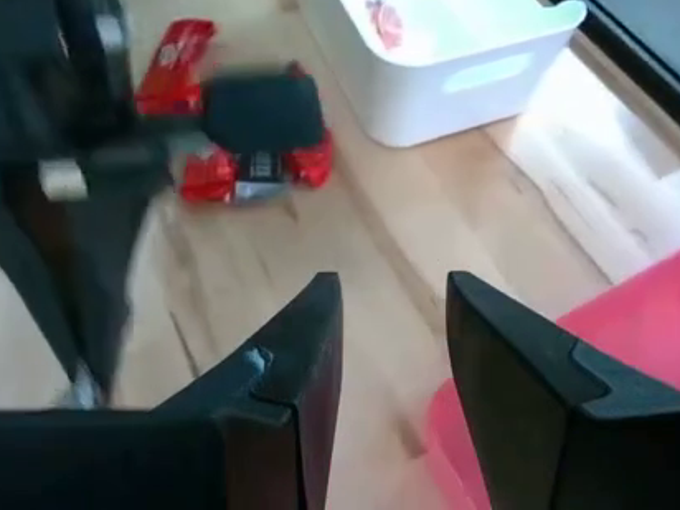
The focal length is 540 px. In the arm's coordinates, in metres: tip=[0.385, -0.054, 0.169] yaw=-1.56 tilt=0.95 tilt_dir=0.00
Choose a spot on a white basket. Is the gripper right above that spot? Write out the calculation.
White basket: at (451, 81)
Spot straight below the gripper: (370, 453)
Gap right in the picture ≈ 0.044 m
Gap up in the picture ≈ 0.182 m
Picture right, in the arm's axes = (cos(yaw), sin(yaw)) = (cos(-1.56), sin(-1.56)) = (0.011, -1.000)
Picture up, in the arm's axes = (-sin(yaw), cos(yaw)) = (1.000, 0.011)
Move = gap right × picture right + gap up × picture up = 0.044 × (0.011, -1.000) + 0.182 × (1.000, 0.011) = (0.182, -0.042) m
Goal = tip + move = (0.385, -0.054) + (0.182, -0.042) = (0.567, -0.096) m
Distance to move = √(0.182² + (-0.042)²) = 0.187 m
Lined up (within 0.02 m)? 0.187 ≥ 0.02, so no
